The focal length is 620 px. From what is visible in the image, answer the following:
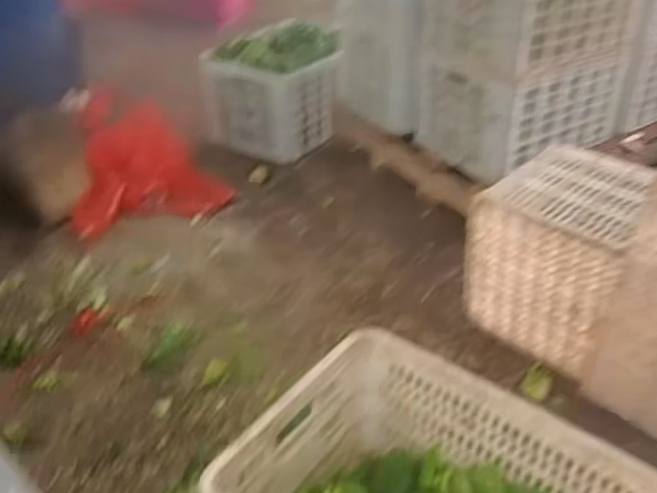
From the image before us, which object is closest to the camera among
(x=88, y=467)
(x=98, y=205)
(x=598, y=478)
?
(x=598, y=478)

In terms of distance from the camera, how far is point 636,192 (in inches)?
44.07

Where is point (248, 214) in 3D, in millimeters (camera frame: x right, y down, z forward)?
(-202, -84, 1634)

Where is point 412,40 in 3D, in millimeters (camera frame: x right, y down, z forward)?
(221, -534, 1589)

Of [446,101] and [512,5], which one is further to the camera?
[446,101]

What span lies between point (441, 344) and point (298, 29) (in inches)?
49.47

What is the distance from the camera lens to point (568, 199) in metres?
1.147

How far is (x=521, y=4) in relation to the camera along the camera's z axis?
1316mm

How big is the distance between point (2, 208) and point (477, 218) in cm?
116.8

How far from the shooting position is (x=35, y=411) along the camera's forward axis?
118.9cm

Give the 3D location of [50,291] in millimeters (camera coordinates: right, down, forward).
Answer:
(-606, 98, 1444)

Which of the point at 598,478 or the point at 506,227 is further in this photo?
the point at 506,227

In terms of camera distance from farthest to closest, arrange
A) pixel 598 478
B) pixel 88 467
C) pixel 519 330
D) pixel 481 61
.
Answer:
pixel 481 61 → pixel 519 330 → pixel 88 467 → pixel 598 478

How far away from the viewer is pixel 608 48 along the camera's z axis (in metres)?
1.534

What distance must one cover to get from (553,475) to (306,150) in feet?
4.537

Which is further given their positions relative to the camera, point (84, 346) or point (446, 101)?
point (446, 101)

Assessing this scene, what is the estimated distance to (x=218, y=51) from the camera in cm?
191.8

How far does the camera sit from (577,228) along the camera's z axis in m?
1.064

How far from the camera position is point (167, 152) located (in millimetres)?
1894

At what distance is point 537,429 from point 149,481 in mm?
638

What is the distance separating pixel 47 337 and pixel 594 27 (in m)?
1.427

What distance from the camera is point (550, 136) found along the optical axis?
1551 mm

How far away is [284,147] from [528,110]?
0.765 meters
